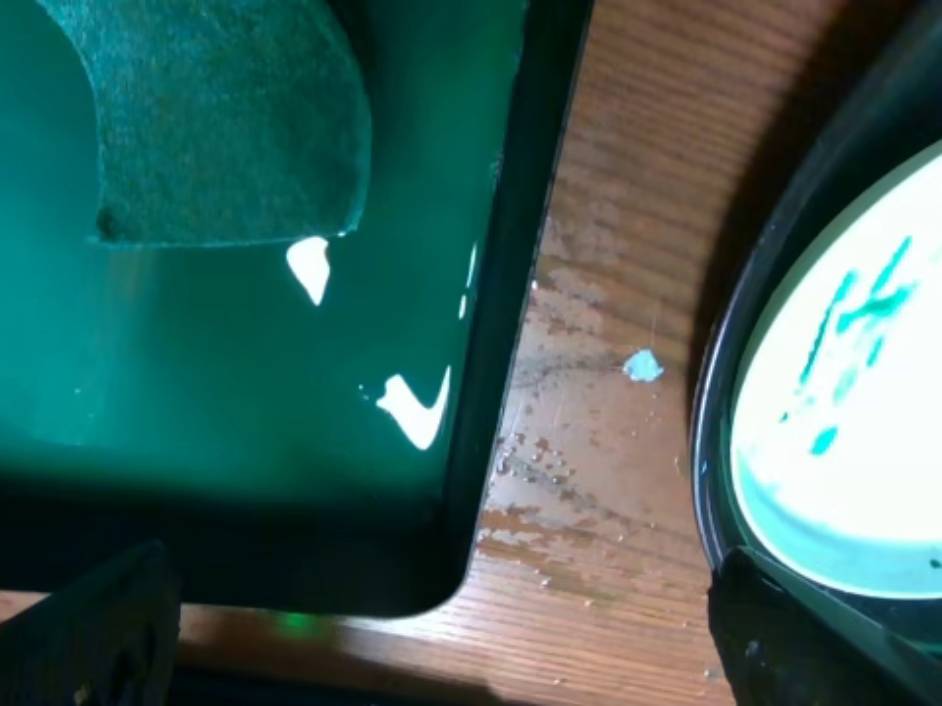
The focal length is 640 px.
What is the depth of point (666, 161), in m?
0.180
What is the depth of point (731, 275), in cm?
19.9
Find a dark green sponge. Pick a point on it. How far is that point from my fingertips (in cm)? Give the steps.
Where the fingertips would meet: pixel (439, 579), depth ≈ 9.5 cm
Dark green sponge: pixel (216, 118), depth ≈ 14.7 cm
Forward = object depth - fingertip depth = 14.7 - 9.5 = 5.2 cm
Right of the fingertips ≈ -5.2 cm
Down from the fingertips ≈ -8.8 cm
Total distance = √(forward² + right² + down²) = √(5.2² + (-5.2)² + (-8.8)²) = 11.5 cm
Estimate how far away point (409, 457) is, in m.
0.226
